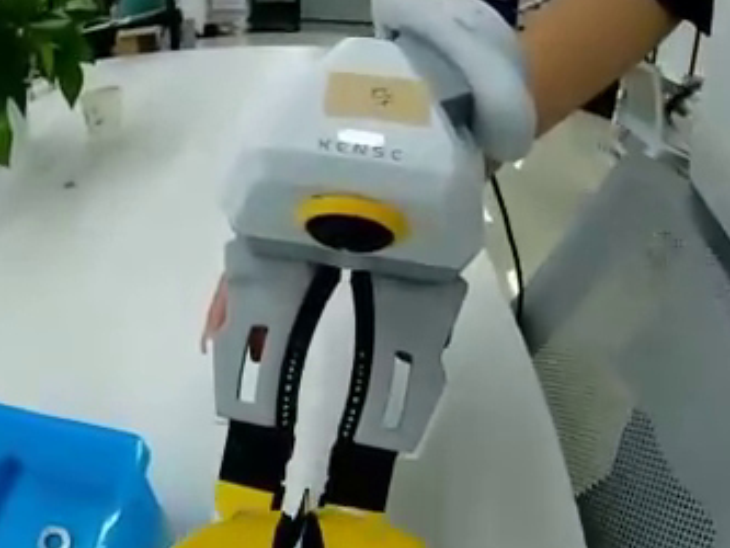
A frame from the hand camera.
- What depth does the camera see pixel (290, 264) at?
[A] 84 mm
[B] 161 mm
- B
- Of the two, pixel (347, 364) and pixel (174, 457), which is closest to the camera?
[A] pixel (174, 457)
[B] pixel (347, 364)
- A
- Does the camera see pixel (478, 437) at a greater distance than pixel (128, 237)?
[A] No
[B] Yes
- A
- Given 300 mm, is pixel (283, 421) nearer the camera than that?
[A] Yes
[B] No
- A
- Need depth of pixel (441, 207) from the camera.
[A] 110 mm
[B] 60 mm
[C] 368 mm
[D] 202 mm
- A
